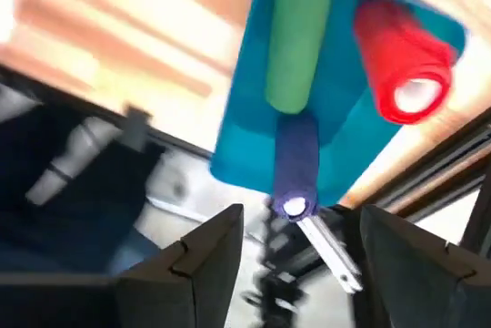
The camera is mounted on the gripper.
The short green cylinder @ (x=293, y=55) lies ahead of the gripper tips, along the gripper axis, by 0.128 m.
